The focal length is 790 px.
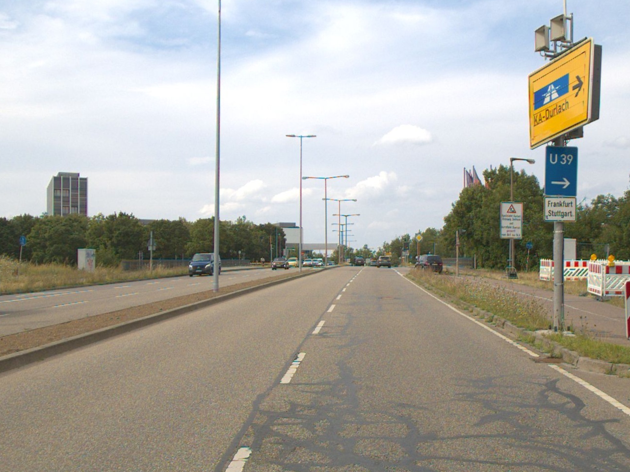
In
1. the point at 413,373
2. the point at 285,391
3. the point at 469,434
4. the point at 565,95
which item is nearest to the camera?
the point at 469,434

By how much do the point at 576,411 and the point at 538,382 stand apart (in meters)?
1.52

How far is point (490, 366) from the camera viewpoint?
1062 cm

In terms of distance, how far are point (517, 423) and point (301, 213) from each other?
54691mm

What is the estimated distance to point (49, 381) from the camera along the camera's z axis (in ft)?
30.6

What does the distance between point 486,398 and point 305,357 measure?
3.75 metres

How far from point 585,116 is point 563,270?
25378 millimetres

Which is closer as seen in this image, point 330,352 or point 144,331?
point 330,352

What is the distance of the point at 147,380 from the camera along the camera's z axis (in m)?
9.46

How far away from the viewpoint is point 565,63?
1408cm

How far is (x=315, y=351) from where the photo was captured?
12192mm

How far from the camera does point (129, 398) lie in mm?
8317

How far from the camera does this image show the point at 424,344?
13.0 meters

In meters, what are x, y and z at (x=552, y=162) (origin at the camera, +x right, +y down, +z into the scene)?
(4.40, -1.30, 14.45)

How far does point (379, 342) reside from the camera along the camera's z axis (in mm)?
13448

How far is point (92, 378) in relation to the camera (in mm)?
9710

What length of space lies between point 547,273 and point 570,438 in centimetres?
3325

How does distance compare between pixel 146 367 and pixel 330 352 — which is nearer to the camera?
pixel 146 367

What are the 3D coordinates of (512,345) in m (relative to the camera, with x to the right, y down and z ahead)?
(3.31, 1.76, 13.09)

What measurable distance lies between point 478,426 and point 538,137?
917 cm

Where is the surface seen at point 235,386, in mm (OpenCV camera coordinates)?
(-889, 1625, 8981)

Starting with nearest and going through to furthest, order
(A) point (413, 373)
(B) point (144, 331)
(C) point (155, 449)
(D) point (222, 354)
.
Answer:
(C) point (155, 449)
(A) point (413, 373)
(D) point (222, 354)
(B) point (144, 331)

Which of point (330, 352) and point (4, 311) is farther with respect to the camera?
point (4, 311)
